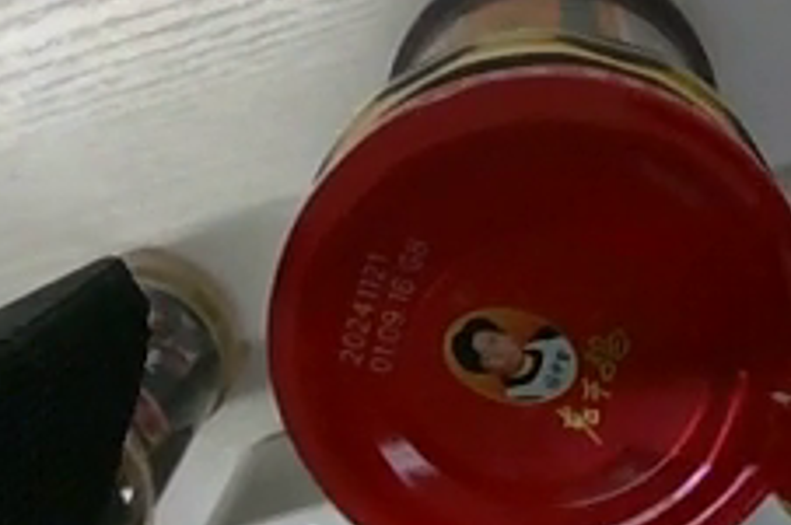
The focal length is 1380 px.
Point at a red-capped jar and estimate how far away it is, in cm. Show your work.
Position in the image: (544, 309)
Edges: (270, 366), (787, 200)
Span in pixels = sqrt((787 - 270)**2 + (366 - 200)**2) = 543 px
Physical span ~ 6.3 cm
Distance = focal length * physical span / span in pixels = 1380 * 6.3 / 543 = 16.0 cm
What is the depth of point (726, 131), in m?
0.161
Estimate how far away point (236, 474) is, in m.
0.304
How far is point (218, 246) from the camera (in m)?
0.296
